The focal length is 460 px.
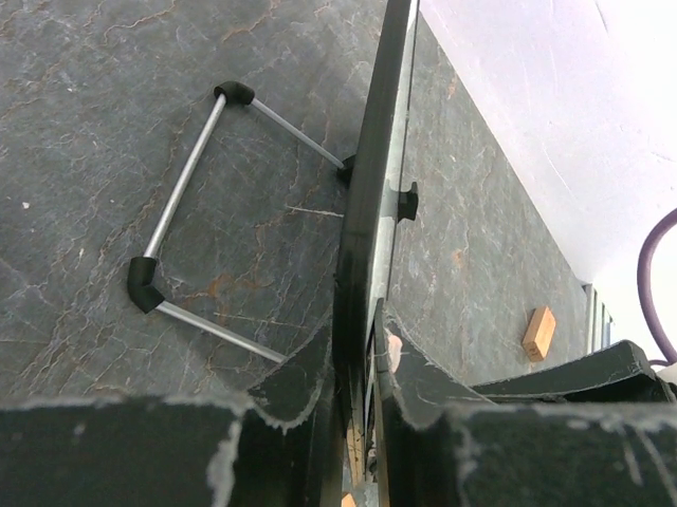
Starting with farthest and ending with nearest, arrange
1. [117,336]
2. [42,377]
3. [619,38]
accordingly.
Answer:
[619,38] → [117,336] → [42,377]

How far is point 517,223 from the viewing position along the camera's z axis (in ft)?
1.86

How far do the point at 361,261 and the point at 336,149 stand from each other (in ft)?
0.85

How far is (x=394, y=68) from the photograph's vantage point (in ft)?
0.39

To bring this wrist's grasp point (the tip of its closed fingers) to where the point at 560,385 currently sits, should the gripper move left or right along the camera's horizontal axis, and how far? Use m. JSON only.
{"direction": "right", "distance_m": 0.097}

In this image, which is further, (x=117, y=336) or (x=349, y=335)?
(x=117, y=336)

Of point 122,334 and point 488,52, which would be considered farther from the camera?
point 488,52

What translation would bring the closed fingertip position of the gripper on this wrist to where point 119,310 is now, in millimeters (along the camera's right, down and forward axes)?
(-102, 6, 55)

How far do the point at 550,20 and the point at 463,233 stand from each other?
0.30 m

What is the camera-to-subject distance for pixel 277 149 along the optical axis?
305 millimetres

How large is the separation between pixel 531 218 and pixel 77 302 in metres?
0.56

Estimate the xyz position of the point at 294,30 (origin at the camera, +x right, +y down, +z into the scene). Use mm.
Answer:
(-34, -176, 361)

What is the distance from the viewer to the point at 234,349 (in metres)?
0.24

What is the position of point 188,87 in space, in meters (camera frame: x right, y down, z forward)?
(-0.086, -0.096, 0.269)

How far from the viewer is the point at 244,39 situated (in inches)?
12.48

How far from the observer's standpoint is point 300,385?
0.09 metres

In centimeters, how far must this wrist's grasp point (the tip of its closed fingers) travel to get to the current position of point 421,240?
25.5

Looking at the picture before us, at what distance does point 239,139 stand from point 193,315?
0.381ft

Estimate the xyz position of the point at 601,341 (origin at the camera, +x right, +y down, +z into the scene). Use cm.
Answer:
(39.0, 13.1, 65.3)

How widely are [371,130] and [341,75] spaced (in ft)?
0.99

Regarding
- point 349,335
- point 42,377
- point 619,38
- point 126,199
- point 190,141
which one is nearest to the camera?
point 349,335

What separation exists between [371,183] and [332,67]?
1.016 ft

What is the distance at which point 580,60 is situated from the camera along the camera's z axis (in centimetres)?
54.3

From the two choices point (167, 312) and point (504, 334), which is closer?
point (167, 312)

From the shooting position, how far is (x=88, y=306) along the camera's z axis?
0.20 metres

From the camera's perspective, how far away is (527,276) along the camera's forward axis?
537 millimetres

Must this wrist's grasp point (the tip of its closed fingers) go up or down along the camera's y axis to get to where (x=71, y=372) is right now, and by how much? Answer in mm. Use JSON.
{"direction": "down", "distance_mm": 28}
